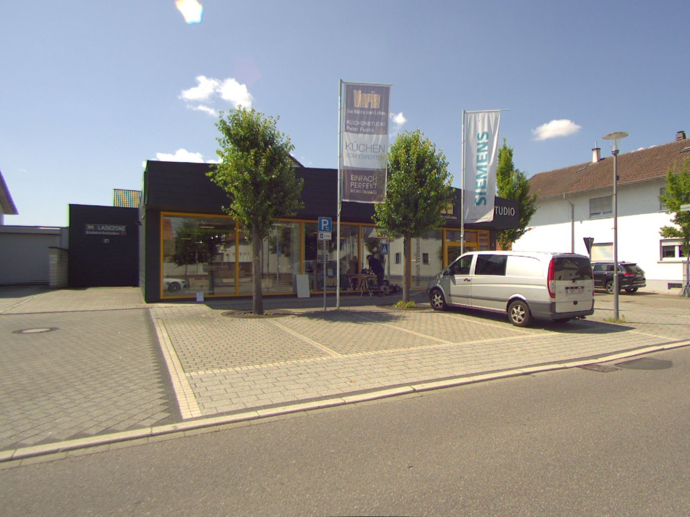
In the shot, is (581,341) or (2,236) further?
(2,236)

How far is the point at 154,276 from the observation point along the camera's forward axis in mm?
14510

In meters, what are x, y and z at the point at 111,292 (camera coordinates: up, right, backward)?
(-1.19, -8.41, -16.05)

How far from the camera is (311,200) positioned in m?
15.4

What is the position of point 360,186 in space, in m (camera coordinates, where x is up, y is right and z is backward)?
(2.17, 0.50, -13.39)

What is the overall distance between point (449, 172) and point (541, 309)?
5492 millimetres

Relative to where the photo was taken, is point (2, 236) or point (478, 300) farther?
point (2, 236)

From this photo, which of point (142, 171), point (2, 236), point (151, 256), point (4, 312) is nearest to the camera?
point (4, 312)

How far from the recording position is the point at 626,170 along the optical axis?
2582 centimetres

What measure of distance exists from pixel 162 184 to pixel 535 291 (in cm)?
1097

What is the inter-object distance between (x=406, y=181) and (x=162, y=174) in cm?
742

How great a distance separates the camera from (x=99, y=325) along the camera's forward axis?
9.33m

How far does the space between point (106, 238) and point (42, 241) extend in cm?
257

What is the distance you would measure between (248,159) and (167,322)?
14.3 feet

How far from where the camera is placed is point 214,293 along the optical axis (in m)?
15.4

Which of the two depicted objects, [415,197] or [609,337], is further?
[415,197]

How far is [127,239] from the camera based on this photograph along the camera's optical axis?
22766 mm

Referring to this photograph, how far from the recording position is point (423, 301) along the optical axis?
47.7 feet

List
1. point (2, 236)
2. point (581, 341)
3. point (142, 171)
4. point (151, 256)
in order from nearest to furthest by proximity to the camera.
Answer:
point (581, 341), point (142, 171), point (151, 256), point (2, 236)

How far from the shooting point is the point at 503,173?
2282 cm

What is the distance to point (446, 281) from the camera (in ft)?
41.8

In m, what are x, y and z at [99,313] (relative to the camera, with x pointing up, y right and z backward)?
(-1.31, -6.03, -10.93)

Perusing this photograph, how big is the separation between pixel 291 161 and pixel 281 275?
5.56m
